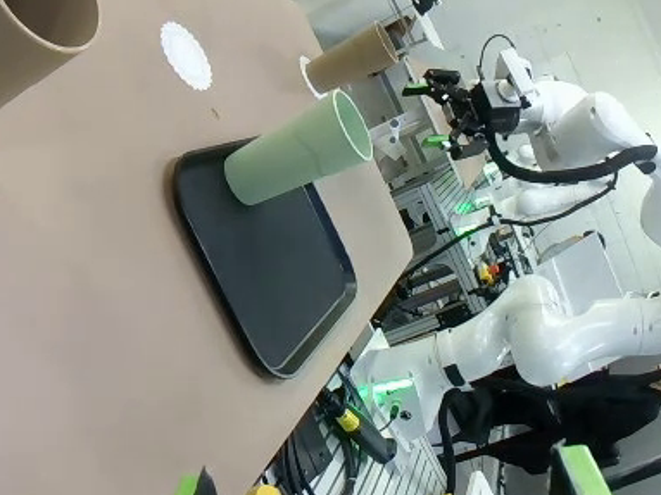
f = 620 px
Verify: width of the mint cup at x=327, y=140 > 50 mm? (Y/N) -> Y
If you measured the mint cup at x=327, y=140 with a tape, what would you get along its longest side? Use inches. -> 6.7 in
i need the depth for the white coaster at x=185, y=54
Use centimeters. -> 72.7 cm
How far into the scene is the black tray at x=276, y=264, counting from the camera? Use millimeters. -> 738 mm
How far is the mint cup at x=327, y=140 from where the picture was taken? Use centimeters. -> 64.6 cm
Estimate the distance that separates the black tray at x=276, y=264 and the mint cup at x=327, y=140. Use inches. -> 6.9 in
